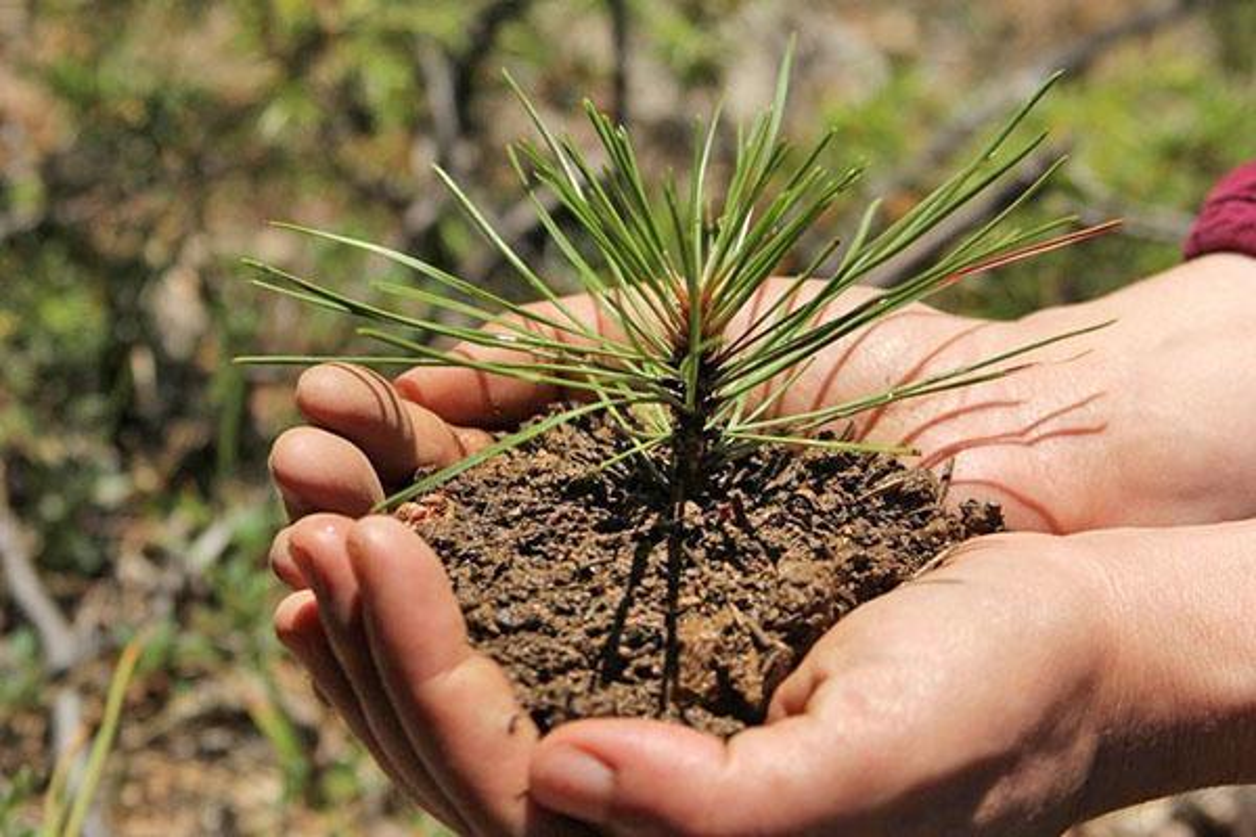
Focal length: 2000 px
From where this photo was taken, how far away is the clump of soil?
36.0 cm
